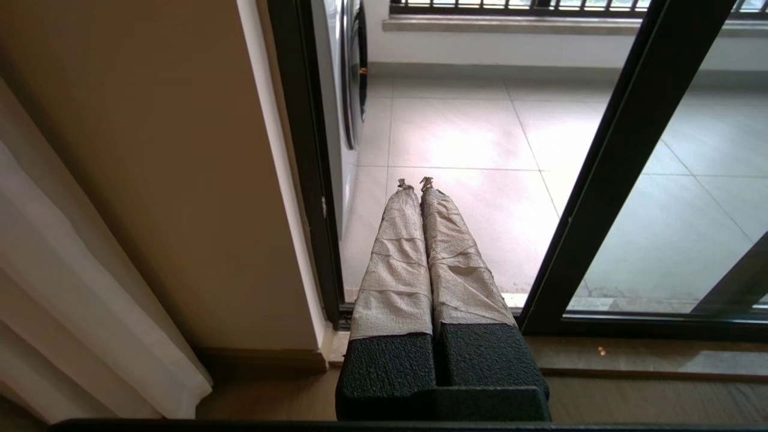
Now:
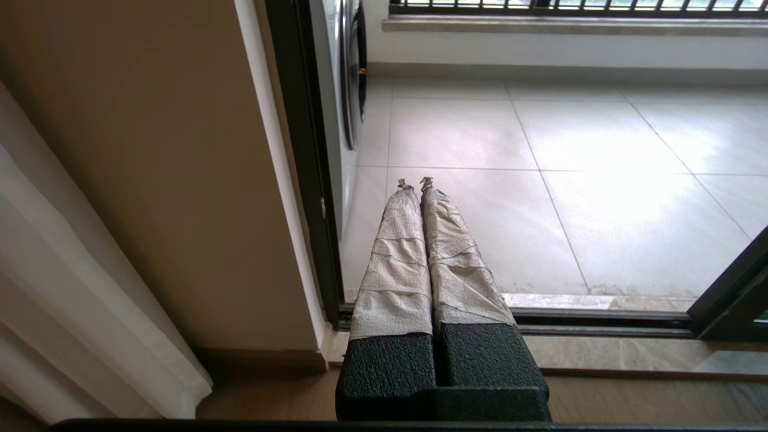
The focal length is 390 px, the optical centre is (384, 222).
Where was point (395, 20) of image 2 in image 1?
[396, 20]
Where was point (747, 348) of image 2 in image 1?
[747, 349]
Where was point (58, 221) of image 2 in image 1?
[59, 220]
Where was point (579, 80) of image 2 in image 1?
[580, 80]
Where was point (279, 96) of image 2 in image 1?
[281, 95]
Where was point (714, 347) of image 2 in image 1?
[714, 348]
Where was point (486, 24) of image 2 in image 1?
[486, 24]
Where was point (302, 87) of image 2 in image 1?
[304, 86]
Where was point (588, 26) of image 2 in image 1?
[588, 26]
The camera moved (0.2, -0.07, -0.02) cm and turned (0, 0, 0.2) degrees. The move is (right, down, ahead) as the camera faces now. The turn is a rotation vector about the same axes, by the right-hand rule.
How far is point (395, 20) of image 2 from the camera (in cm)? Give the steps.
Same point in image 1: (396, 20)
Lens distortion: small
Without the rotation = (396, 20) rotated by (0, 0, -0.2) degrees = (395, 20)
Disparity in x = 395 - 395 = 0 px, too small to triangulate
Depth by eye ≈ 198.4 cm
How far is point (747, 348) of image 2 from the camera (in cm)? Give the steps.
Same point in image 1: (747, 349)
Lens distortion: small
Without the rotation = (747, 349) rotated by (0, 0, -0.2) degrees = (747, 348)
Disparity in x = 747 - 747 = 0 px, too small to triangulate
Depth by eye ≈ 91.4 cm
